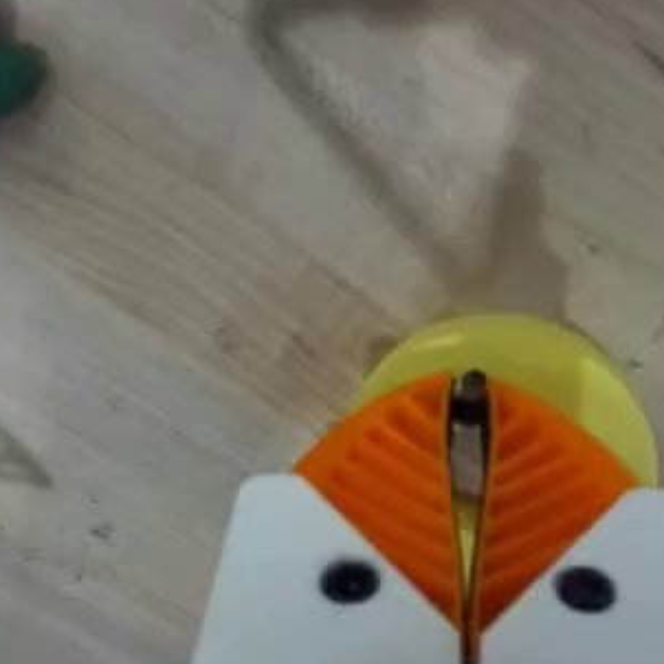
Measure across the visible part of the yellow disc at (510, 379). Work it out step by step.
Physical size ≈ 7.0 cm
Opposite edges: (397, 348), (645, 417)
Size in pixels = √((645 - 397)² + (417 - 348)²) = 257 px
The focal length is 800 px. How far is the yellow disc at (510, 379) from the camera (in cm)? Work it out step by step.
Depth = focal length · physical size / size in pixels = 800 · 7.0 / 257 = 21.8 cm
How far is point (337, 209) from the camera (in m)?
0.220
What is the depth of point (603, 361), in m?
0.217
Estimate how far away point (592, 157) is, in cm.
21.0
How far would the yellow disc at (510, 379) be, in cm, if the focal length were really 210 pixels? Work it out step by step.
Depth = focal length · physical size / size in pixels = 210 · 7.0 / 257 = 5.7 cm
